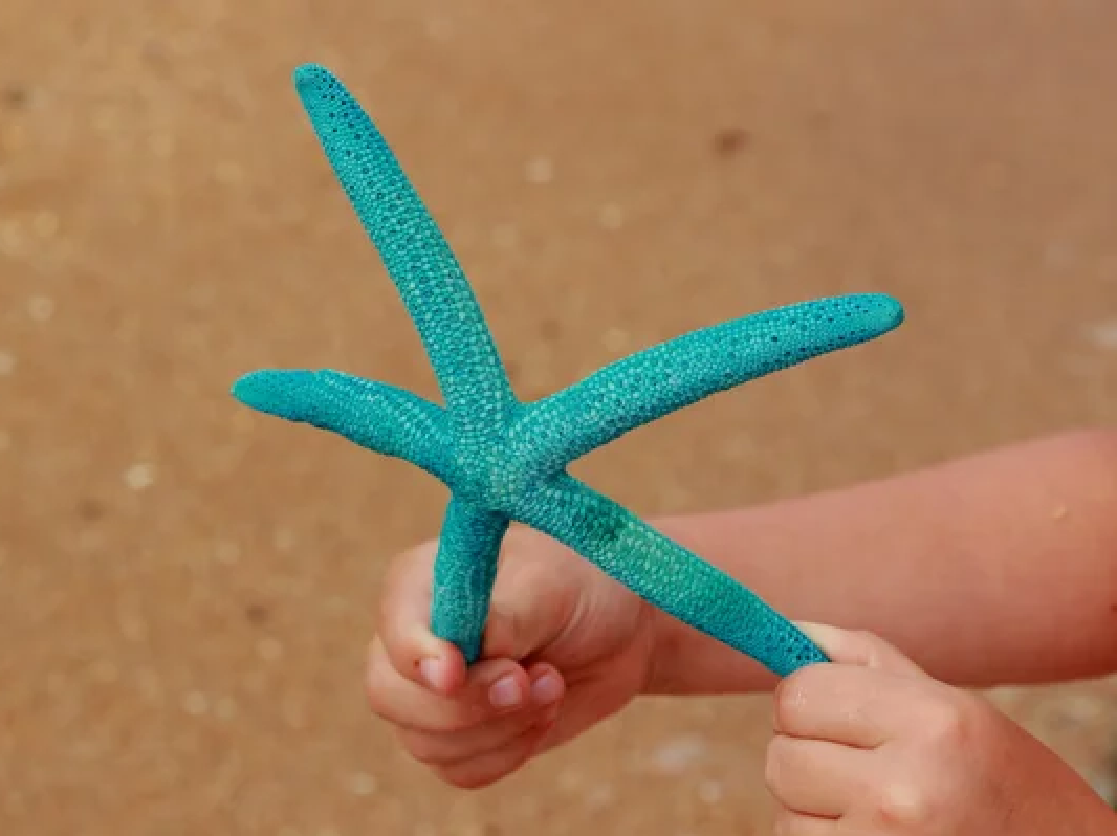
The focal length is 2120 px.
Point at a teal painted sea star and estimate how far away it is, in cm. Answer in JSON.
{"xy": [548, 430], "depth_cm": 56.7}
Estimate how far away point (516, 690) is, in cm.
70.6
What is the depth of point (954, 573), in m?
0.821
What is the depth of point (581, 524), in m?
0.578
